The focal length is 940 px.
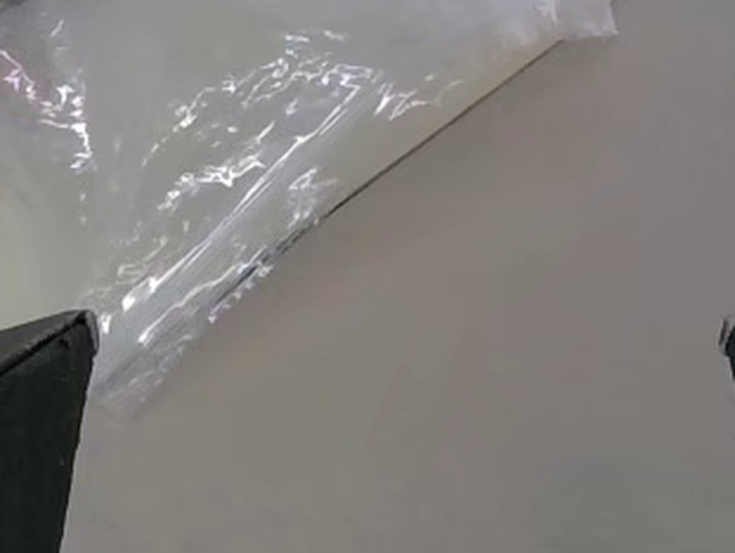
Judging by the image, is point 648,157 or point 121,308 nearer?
point 121,308

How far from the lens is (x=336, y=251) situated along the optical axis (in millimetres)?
288

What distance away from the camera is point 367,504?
0.222 metres

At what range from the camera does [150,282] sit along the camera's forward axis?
25.2cm

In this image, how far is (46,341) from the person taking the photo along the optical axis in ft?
0.283

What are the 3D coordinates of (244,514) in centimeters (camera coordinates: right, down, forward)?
(-2.9, 5.7, 22.1)

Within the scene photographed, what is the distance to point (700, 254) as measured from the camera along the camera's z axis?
28.2cm

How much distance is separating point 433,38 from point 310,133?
0.057 metres

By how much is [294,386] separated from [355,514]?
0.044m

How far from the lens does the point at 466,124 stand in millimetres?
336

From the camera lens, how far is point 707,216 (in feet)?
0.969

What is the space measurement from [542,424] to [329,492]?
0.057 metres

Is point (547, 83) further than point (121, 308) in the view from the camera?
Yes

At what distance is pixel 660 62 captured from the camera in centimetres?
36.4

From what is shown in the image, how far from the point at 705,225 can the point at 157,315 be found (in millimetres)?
168

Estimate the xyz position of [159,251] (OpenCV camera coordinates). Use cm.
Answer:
(-5.7, -0.7, 25.5)

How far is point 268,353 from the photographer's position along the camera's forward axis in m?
0.259

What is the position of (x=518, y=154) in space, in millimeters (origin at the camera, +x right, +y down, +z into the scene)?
(51, -41, 324)

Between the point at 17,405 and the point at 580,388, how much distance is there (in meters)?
0.190

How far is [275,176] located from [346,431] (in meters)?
0.075
